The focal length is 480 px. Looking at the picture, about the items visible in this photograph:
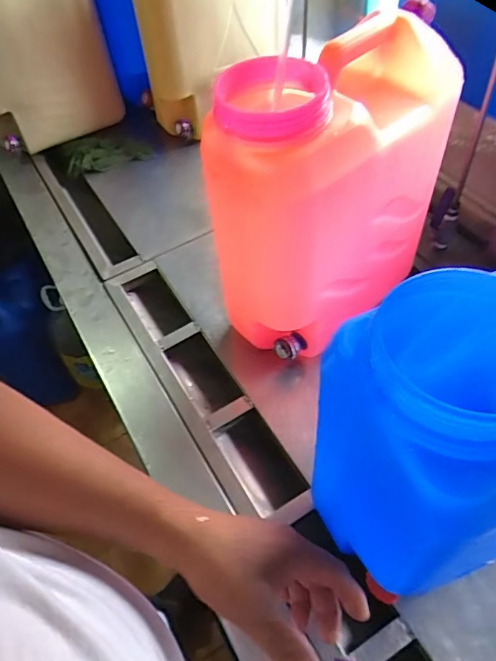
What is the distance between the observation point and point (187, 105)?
1096mm

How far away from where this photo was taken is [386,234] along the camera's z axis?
641 millimetres

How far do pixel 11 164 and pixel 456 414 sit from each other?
1.221 metres

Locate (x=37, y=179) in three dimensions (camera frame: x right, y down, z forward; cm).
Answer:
(-49.0, -35.0, 111.2)

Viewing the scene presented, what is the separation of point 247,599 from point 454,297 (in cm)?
23.8

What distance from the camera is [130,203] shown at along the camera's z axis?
110.8 centimetres

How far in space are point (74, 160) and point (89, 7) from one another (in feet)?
1.022

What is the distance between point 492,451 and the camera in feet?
0.912

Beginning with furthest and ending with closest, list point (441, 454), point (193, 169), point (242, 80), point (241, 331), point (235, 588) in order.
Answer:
point (193, 169) > point (241, 331) > point (242, 80) > point (235, 588) > point (441, 454)

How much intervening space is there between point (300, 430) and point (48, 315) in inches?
29.91

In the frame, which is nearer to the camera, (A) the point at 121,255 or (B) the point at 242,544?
(B) the point at 242,544

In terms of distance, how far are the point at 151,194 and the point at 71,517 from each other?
0.889m

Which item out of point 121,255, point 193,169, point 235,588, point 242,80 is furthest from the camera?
point 193,169

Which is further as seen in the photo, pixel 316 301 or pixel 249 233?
pixel 316 301

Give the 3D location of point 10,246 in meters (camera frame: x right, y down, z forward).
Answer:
(-0.660, -0.232, 1.327)

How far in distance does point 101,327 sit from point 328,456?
0.535 m

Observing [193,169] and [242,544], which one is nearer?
[242,544]

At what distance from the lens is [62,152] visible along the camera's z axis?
3.851 ft

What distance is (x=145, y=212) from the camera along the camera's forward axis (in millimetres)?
1106

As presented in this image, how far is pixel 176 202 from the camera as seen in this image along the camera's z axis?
1063 millimetres

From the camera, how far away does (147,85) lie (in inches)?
46.76

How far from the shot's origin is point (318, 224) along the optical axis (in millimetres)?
543

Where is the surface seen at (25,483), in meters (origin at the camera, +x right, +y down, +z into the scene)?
(-0.149, 0.102, 0.322)
